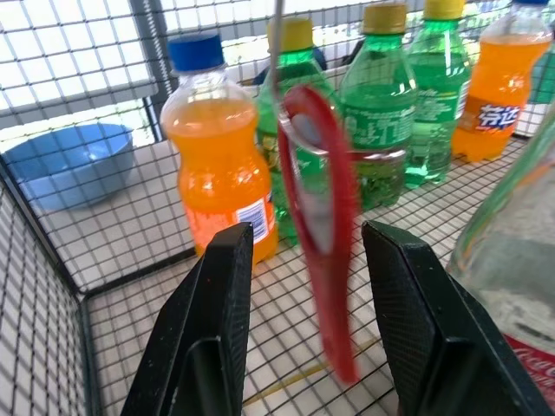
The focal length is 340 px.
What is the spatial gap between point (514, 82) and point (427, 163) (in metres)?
0.111

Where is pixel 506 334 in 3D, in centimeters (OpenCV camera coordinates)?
(5.7, 3.2, 8.5)

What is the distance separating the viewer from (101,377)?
19.7 centimetres

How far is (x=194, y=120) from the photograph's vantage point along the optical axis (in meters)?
0.192

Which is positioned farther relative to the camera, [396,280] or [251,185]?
[251,185]

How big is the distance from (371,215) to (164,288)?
185 millimetres

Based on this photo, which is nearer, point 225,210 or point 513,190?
point 513,190

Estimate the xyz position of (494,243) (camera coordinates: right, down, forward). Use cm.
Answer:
(5.4, 0.9, 8.5)

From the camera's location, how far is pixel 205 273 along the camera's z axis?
2.84 inches

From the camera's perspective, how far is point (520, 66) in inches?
12.12

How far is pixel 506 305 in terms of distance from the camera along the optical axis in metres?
0.084

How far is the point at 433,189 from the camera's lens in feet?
1.100

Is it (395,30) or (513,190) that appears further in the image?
(395,30)

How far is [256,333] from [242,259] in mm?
148

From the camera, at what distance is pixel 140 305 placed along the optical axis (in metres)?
0.243

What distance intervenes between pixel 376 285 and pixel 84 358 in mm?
200

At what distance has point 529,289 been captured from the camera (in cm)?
8.2

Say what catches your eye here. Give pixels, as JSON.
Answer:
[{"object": "blue bowl", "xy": [70, 159]}, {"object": "red bottle opener", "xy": [320, 227]}]
